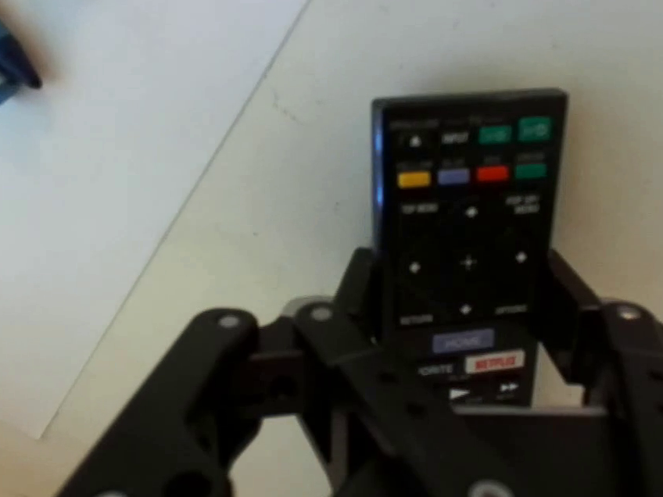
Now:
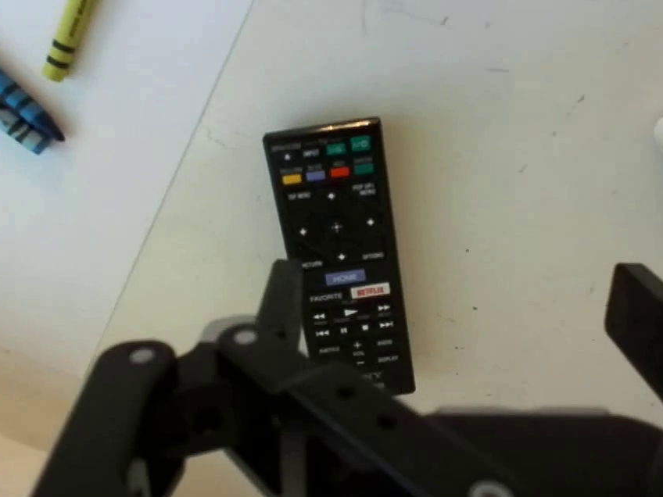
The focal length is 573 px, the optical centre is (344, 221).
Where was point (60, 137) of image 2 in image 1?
[34, 82]
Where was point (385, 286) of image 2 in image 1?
[519, 355]
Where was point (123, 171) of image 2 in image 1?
[130, 145]
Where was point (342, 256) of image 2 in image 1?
[465, 309]
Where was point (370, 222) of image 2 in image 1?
[520, 257]
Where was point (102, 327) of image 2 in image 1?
[74, 373]
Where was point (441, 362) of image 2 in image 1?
hidden
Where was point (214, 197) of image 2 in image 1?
[269, 198]
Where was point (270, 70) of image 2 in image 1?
[388, 4]
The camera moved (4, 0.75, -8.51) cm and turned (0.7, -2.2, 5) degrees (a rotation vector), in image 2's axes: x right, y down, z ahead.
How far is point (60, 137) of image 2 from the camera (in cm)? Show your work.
Match in image 1: (34, 82)
Lens distortion: small
Without the rotation = (34, 82) rotated by (-0.7, 2.2, -5) degrees = (52, 118)
Parallax in y = 118 - 137 = -19 px
Pixels from centre = 118 - 221 = -103 px
Depth = (focal length × move down - pixels from centre × move ahead) / parallax = (573 × 0.75 - (-103) × (-8.51)) / (-19) = (429.75 - 876.53) / (-19) = -446.78 / (-19) = 23.5 cm
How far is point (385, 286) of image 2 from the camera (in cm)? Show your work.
Match in image 1: (519, 355)
Lens distortion: small
Without the rotation = (519, 355) rotated by (-0.7, 2.2, -5) degrees = (555, 347)
Parallax in x = 555 - 385 = 170 px
Pixels from centre = 555 - 344 = 211 px
Depth = (focal length × move right - pixels from centre × move ahead) / parallax = (573 × 4 - 211 × (-8.51)) / 170 = (2292 - (-1795.61)) / 170 = 4087.61 / 170 = 24.0 cm
